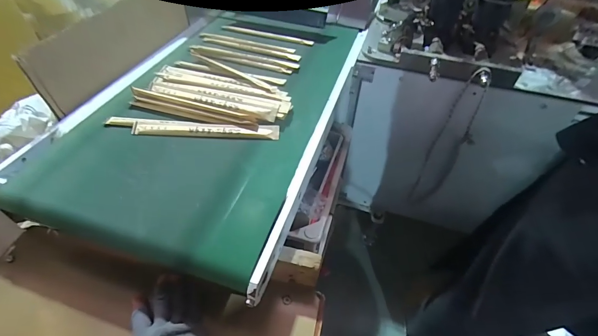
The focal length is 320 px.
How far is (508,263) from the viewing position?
1.543 ft

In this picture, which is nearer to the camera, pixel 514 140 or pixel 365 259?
pixel 514 140

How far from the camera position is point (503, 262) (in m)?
0.48

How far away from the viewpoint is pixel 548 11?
2.241 ft

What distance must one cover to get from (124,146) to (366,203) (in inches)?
29.54

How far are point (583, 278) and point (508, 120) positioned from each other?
0.44 m

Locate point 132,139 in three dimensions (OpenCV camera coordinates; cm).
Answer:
(-26.1, -4.6, 50.2)

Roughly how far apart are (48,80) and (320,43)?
0.53 meters

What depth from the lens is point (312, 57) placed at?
70.4cm

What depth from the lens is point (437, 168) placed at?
0.81 meters

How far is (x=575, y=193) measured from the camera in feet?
1.15

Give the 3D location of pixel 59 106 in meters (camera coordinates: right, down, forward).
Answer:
(-0.399, -0.103, 0.533)

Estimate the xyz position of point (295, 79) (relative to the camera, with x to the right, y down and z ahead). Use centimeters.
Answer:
(-0.6, -18.0, 64.6)

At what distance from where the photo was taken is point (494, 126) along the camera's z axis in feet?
2.40

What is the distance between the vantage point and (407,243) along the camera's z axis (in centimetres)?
110.3

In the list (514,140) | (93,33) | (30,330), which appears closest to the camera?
(30,330)

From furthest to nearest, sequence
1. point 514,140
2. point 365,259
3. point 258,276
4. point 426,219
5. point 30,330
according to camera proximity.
point 365,259 > point 426,219 > point 514,140 > point 30,330 > point 258,276

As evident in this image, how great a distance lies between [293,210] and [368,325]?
0.63 meters

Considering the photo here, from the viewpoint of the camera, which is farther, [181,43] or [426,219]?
[426,219]

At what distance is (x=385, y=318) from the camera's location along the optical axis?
935 mm

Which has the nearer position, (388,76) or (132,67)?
(132,67)

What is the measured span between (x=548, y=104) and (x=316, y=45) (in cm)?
50.0

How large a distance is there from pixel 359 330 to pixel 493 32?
82.4 centimetres
